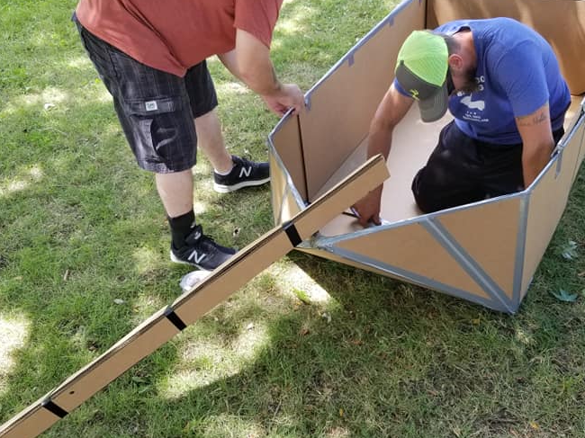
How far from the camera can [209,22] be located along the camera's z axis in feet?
7.11

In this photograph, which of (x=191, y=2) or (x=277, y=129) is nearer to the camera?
(x=191, y=2)

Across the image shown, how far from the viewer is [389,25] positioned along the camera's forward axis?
10.9ft

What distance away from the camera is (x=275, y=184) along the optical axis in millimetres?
2594

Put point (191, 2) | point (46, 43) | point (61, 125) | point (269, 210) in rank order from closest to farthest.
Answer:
point (191, 2)
point (269, 210)
point (61, 125)
point (46, 43)

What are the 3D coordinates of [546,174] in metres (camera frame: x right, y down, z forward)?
(0.88, -0.15, 2.11)

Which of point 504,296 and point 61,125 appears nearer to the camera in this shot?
point 504,296

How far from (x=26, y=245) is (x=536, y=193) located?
2380 millimetres

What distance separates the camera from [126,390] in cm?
243

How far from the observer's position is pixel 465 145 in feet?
8.89

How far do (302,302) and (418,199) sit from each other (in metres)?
0.79

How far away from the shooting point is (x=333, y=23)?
459 centimetres

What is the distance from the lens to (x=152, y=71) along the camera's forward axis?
2245 millimetres

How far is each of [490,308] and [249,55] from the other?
4.57ft

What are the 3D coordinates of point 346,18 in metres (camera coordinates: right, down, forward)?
(0.41, -1.53, 4.65)

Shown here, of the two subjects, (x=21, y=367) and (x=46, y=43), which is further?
(x=46, y=43)

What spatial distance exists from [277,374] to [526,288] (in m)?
1.06

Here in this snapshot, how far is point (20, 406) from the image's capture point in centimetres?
244

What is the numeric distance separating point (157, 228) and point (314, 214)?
122cm

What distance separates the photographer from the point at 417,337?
8.09 ft

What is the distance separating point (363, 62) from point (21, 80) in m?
2.55

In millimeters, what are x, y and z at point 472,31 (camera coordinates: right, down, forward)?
(689, -722, 2322)

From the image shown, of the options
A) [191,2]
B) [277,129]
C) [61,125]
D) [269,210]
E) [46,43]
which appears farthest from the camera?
[46,43]
